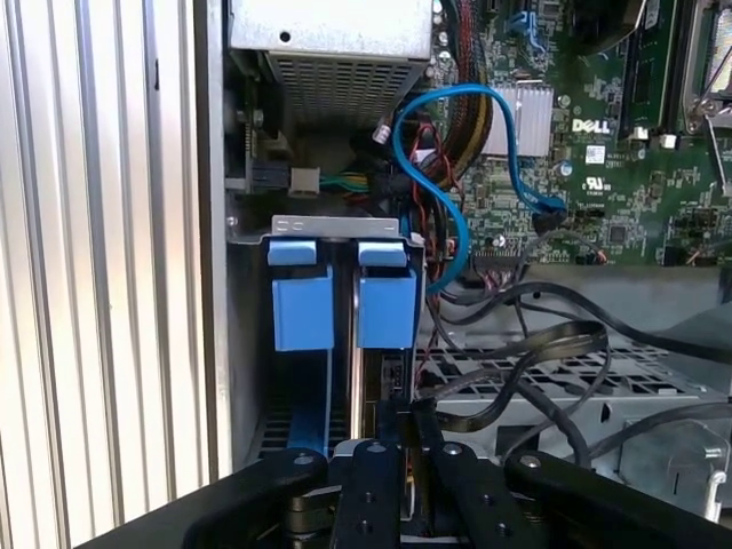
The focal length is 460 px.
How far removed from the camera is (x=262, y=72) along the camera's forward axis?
16.0cm

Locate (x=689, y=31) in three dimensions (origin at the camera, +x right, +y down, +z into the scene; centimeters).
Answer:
(20.7, -16.0, 28.7)

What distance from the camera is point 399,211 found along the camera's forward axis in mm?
242

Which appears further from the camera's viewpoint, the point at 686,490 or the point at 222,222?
the point at 686,490

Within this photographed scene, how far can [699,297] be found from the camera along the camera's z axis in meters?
0.340

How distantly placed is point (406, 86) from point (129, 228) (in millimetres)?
215

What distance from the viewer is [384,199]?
0.790 ft

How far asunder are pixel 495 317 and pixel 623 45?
0.196 m

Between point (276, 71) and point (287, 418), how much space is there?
0.179 metres

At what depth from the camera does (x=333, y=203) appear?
23.9 centimetres

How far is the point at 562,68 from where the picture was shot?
288 millimetres

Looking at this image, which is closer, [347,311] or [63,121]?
[347,311]

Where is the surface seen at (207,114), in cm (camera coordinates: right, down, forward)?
(-4.8, -5.0, 13.7)

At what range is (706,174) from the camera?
311 millimetres

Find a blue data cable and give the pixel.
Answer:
(422, 177)

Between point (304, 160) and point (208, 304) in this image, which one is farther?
point (304, 160)

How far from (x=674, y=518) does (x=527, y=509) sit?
0.026 meters

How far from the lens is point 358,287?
0.533 ft
